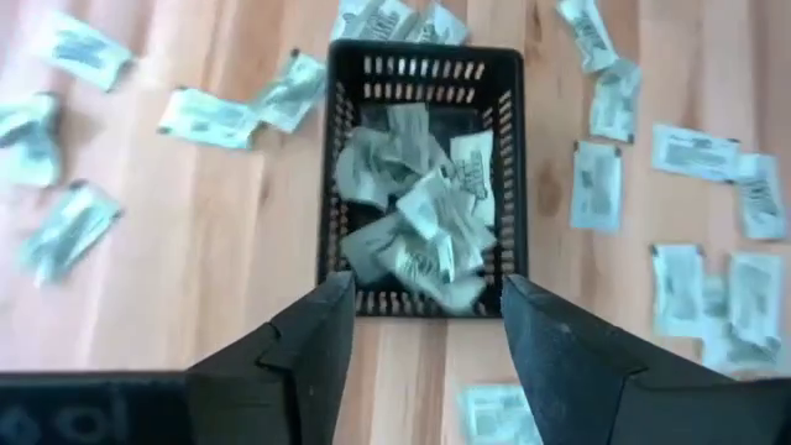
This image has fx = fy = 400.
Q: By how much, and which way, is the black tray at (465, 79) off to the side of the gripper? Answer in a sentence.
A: I need to move sideways to line up with the black tray at (465, 79), and the move is 1.3 inches to the right.
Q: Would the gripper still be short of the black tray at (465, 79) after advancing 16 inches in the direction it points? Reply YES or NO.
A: NO.
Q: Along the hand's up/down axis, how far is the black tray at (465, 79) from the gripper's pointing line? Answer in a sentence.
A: According to the wrist camera, the black tray at (465, 79) sits relative to the claw's center line at 2.2 inches up.
